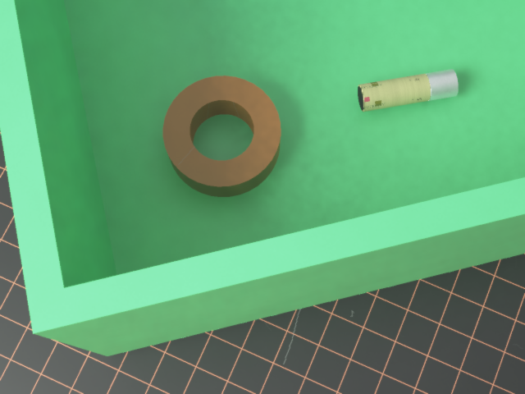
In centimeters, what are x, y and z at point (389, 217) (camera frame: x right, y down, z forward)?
(4.4, 0.7, 25.6)

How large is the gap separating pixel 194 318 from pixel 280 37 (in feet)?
0.56

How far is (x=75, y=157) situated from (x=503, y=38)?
0.23 metres

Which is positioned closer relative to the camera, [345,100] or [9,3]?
[9,3]

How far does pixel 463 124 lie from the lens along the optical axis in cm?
39.0

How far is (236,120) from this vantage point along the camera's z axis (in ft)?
1.28

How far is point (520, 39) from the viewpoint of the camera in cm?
40.3

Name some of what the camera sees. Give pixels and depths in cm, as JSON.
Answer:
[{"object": "battery", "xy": [408, 90], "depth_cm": 38.1}]

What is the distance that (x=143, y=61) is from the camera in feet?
1.31

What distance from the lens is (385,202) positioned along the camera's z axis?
1.243 feet

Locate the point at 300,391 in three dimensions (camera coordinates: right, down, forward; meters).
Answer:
(0.018, 0.093, 0.358)

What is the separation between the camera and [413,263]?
12.11 inches

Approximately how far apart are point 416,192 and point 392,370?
90 mm

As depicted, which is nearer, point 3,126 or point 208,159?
point 3,126

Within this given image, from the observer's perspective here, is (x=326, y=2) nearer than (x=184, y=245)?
No

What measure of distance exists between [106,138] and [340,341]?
0.16 metres

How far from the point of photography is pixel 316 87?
0.40 meters

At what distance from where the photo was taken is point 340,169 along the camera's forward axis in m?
0.38
